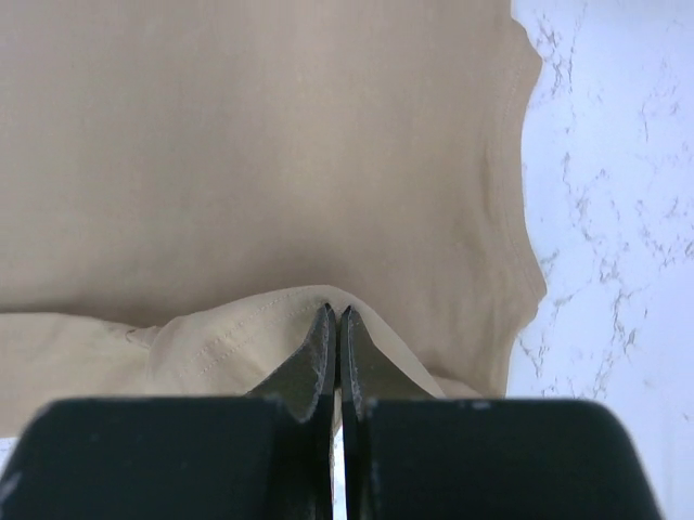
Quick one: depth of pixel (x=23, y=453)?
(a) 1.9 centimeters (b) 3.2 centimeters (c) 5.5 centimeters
b
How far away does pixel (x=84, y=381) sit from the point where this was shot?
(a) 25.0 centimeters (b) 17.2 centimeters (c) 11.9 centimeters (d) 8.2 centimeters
a
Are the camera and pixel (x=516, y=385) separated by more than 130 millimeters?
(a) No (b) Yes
b
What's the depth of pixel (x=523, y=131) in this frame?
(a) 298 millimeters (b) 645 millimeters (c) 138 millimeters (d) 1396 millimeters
a
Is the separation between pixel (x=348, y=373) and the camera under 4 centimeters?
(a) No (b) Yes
a
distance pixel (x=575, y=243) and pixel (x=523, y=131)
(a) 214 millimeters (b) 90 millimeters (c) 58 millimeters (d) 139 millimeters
b
